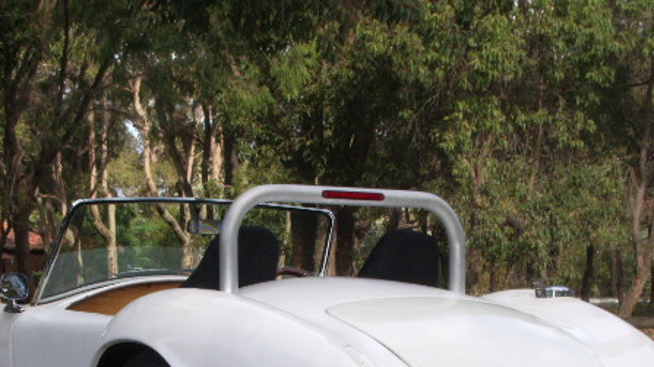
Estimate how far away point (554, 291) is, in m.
5.790
